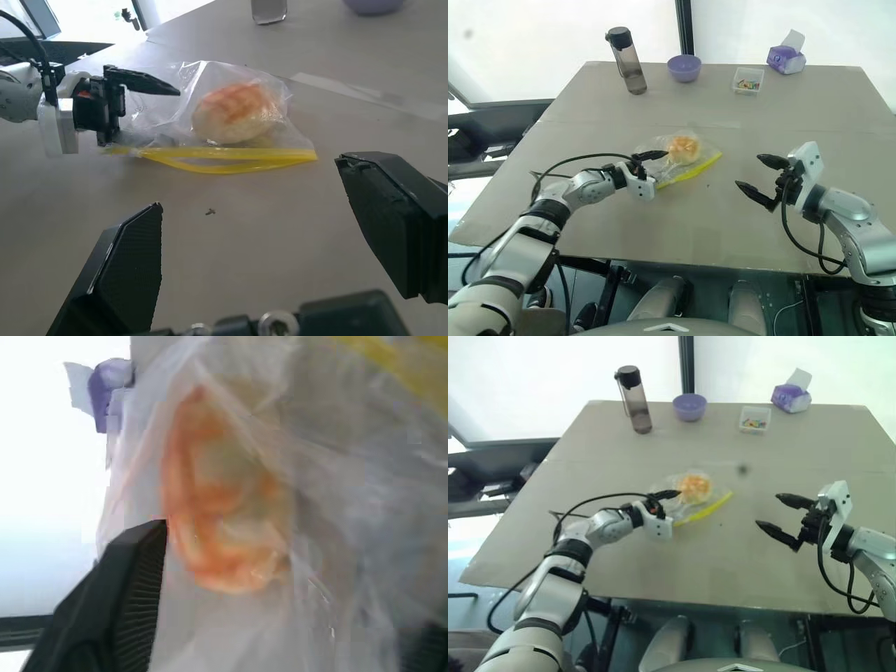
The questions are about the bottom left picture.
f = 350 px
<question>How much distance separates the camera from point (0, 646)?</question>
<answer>Depth: 71 cm.</answer>
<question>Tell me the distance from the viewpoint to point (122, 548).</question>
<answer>Roughly 8 cm.</answer>
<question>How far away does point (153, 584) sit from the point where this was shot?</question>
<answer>Looks like 8 cm.</answer>
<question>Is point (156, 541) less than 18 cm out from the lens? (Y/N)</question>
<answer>Y.</answer>
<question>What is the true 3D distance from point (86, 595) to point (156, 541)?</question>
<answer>Roughly 2 cm in a straight line.</answer>
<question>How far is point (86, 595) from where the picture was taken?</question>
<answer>Maybe 7 cm.</answer>
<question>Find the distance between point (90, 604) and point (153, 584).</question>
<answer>Just about 2 cm.</answer>
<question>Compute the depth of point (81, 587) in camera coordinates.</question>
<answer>It's 7 cm away.</answer>
